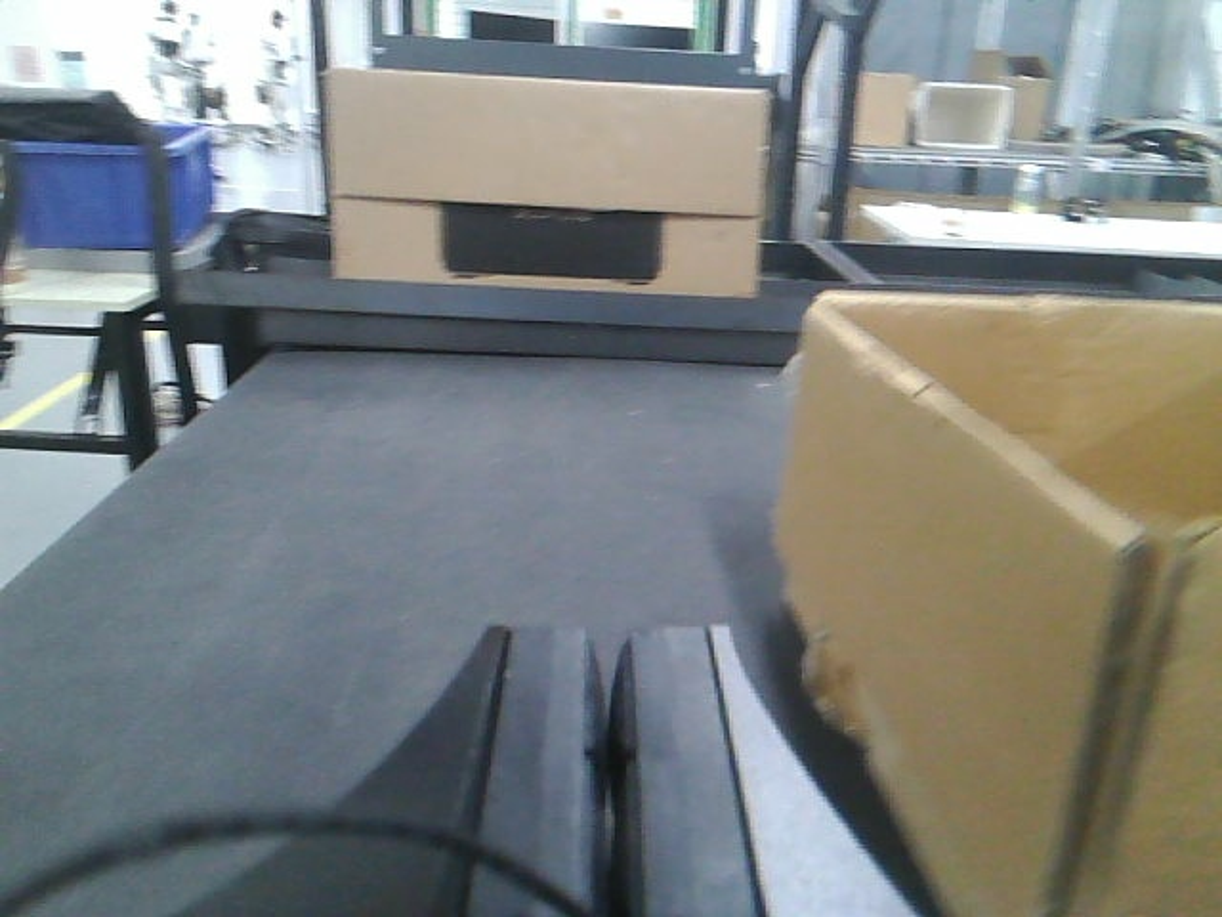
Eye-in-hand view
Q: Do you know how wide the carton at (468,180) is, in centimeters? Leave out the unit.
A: 20.4
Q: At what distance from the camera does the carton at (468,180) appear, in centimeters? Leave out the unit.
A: 96.8
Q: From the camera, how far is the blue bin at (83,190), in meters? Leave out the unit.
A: 1.305
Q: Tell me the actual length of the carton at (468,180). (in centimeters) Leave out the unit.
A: 44.7
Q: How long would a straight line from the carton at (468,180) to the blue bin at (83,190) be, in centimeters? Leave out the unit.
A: 66.4
